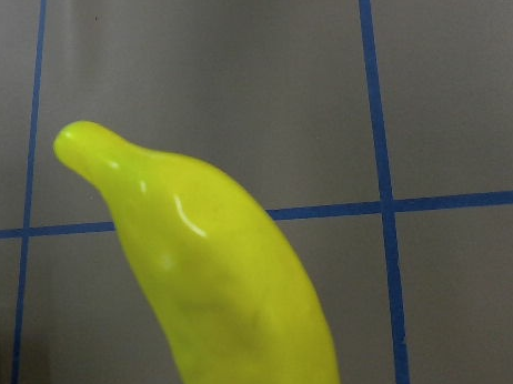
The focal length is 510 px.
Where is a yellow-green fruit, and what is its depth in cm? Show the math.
Location: (222, 278)
Edge pixels: (149, 300), (282, 234)
Size in pixels = √((282 − 149)² + (300 − 234)²) = 148 px
Real size ≈ 3.7 cm
Depth = focal length × real size / size in pixels = 510 × 3.7 / 148 = 12.8 cm
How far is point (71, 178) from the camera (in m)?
0.578
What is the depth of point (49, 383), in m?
0.535
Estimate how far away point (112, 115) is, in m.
0.569
